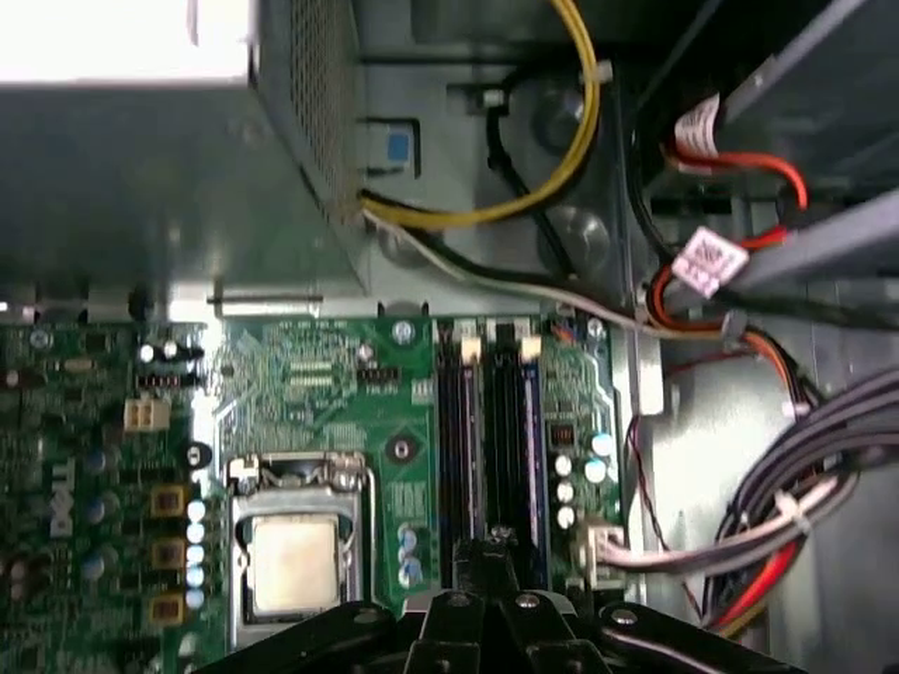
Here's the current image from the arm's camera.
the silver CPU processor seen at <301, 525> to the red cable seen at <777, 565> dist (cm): 15.0
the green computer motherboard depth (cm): 19.3
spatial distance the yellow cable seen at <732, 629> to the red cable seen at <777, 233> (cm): 11.0
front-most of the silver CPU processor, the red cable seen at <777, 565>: red cable
